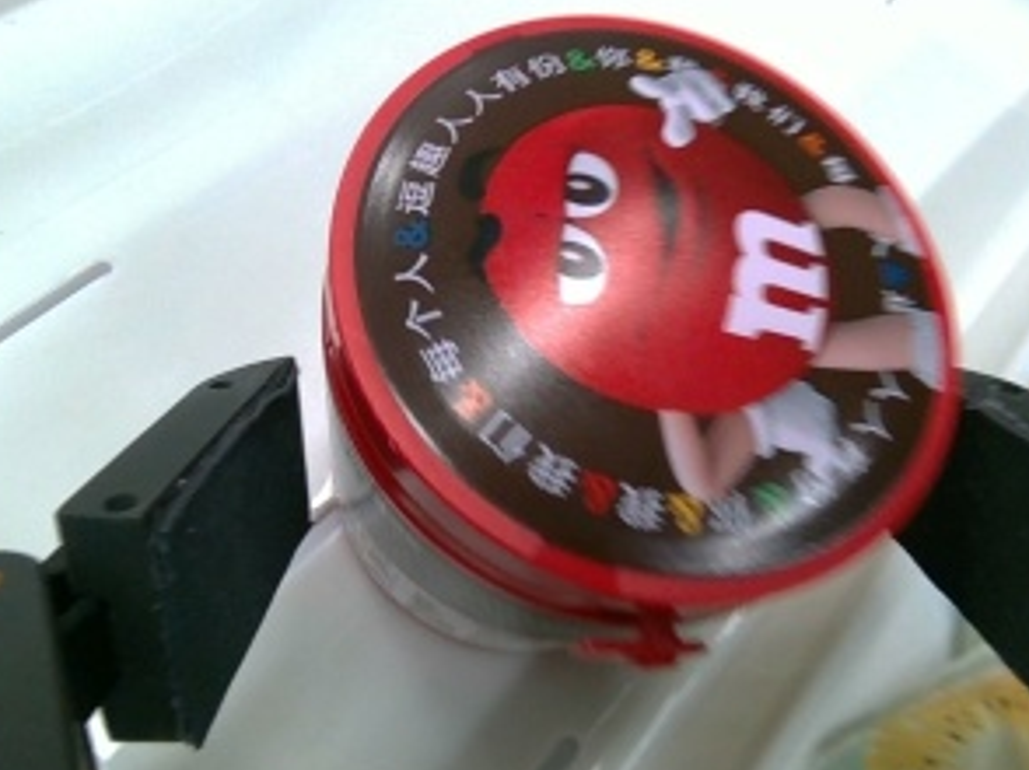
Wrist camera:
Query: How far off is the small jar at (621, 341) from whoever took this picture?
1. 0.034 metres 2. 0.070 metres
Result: 2. 0.070 metres
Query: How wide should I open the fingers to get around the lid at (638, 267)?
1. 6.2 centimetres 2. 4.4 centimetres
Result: 1. 6.2 centimetres
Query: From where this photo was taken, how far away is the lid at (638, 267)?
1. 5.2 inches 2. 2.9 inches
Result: 2. 2.9 inches
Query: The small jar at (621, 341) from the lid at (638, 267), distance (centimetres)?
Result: 0.8 centimetres
